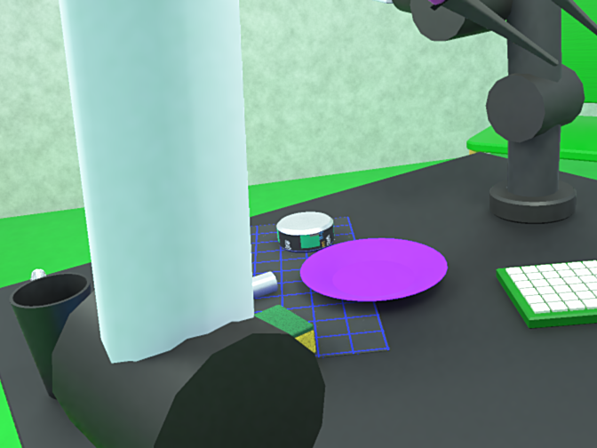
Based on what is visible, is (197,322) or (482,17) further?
(482,17)

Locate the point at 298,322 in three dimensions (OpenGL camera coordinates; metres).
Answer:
(0.000, -0.105, -0.724)

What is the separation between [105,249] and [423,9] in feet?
2.41

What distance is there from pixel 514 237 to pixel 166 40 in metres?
0.78

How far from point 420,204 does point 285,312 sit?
459 mm

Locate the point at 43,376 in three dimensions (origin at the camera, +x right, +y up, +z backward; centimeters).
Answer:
(-25.7, -15.4, -68.2)

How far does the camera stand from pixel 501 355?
69.3 centimetres

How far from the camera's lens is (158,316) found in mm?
320

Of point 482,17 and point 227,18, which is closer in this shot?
point 227,18

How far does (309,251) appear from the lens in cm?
97.8

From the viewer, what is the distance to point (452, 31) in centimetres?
90.7

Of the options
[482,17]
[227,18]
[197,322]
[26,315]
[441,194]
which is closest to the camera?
[227,18]

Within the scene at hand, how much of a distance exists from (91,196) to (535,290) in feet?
1.97

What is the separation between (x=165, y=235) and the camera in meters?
0.31

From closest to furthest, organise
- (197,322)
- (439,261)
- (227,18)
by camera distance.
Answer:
(227,18) → (197,322) → (439,261)

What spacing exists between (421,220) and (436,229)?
45 mm

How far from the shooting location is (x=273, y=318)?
0.74 metres

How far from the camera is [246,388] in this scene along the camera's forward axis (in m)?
0.33

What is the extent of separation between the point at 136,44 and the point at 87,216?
94 mm

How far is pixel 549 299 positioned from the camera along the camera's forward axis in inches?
29.82

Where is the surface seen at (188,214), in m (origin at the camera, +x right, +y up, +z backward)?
(-0.050, 0.004, -0.308)

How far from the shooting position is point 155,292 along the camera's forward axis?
1.038ft

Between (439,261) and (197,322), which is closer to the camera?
(197,322)
